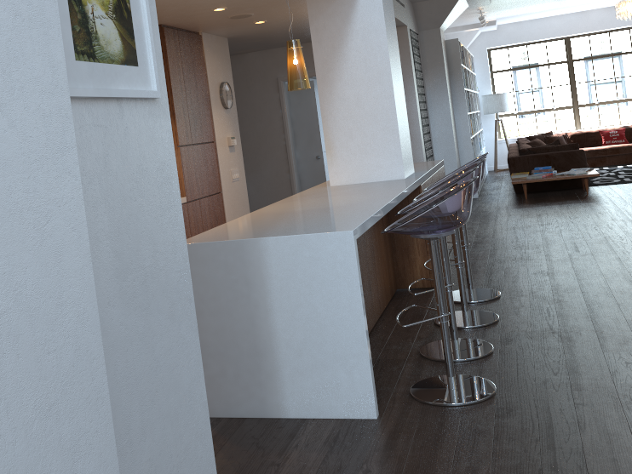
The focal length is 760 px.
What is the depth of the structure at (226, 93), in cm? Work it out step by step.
Opposite edges: (225, 81), (226, 109)
True size ≈ 31.0 cm
Apparent size = √((226 - 225)² + (109 - 81)²) = 28 px
Distance from the camera = focal length × true size / apparent size = 760 × 31.0 / 28 = 841.4 cm
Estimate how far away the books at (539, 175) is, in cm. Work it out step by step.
Opposite edges: (528, 175), (556, 174)
True size ≈ 38.9 cm
Apparent size = √((556 - 528)² + (175 - 174)²) = 28 px
Distance from the camera = focal length × true size / apparent size = 760 × 38.9 / 28 = 1055.9 cm
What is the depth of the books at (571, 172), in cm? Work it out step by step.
Opposite edges: (557, 173), (588, 171)
True size ≈ 42.0 cm
Apparent size = √((588 - 557)² + (173 - 171)²) = 31 px
Distance from the camera = focal length × true size / apparent size = 760 × 42.0 / 31 = 1029.7 cm
